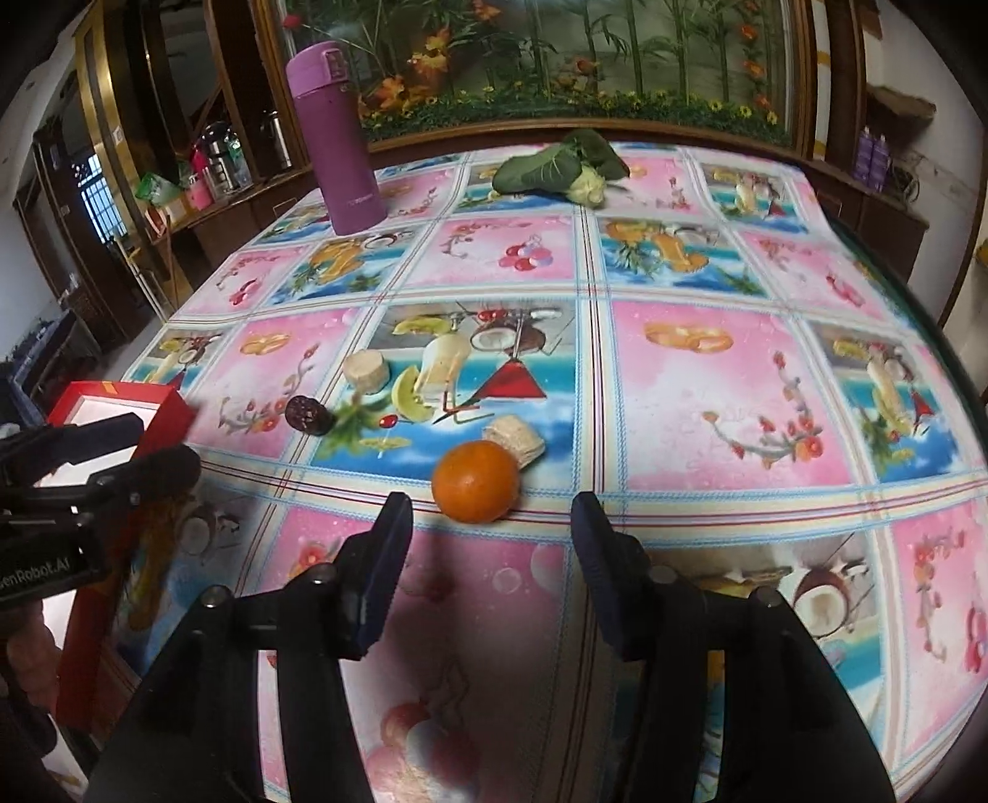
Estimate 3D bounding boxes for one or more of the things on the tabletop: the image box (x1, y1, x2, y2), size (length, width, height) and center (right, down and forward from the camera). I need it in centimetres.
orange fruit: [432, 440, 520, 524], [2.8, 2.6, 2.6], [-0.5, 3.3, 13.4] cm

